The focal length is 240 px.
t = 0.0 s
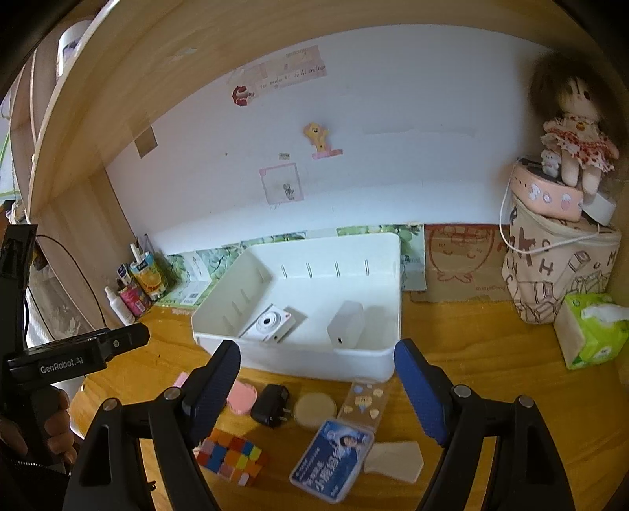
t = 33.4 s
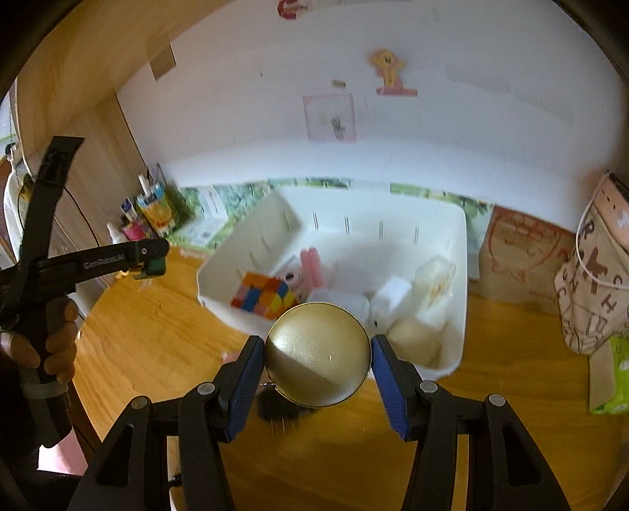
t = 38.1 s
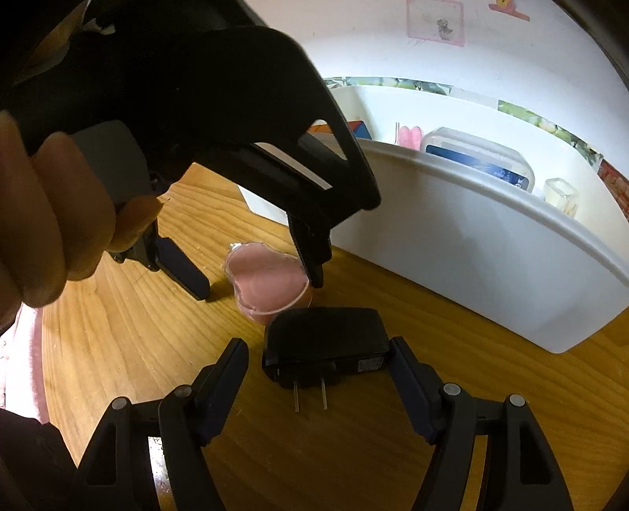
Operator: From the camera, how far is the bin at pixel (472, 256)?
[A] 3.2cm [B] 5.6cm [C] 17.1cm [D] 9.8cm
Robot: D
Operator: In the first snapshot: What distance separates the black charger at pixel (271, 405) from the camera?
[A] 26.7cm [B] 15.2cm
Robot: A
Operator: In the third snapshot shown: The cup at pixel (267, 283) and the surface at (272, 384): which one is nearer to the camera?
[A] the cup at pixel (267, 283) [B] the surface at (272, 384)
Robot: B
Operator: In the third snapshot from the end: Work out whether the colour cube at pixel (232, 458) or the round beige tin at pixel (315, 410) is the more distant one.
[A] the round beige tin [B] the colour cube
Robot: A
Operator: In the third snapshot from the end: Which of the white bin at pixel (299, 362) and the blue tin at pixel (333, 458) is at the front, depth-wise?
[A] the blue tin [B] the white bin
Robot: A
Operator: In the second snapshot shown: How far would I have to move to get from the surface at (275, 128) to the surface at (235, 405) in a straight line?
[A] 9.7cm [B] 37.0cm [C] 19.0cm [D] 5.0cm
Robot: B
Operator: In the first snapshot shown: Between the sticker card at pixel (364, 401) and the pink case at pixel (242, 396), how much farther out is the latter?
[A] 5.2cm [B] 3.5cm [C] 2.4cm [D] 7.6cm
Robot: A
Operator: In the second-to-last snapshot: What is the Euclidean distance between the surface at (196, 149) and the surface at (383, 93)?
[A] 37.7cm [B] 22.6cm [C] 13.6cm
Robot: A
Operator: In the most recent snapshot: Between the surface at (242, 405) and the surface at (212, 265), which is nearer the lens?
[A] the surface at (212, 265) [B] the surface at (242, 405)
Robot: B
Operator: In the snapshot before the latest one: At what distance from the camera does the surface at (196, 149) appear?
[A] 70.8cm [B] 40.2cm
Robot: B
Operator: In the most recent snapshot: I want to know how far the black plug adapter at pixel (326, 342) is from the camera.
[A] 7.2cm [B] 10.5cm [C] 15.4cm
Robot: B
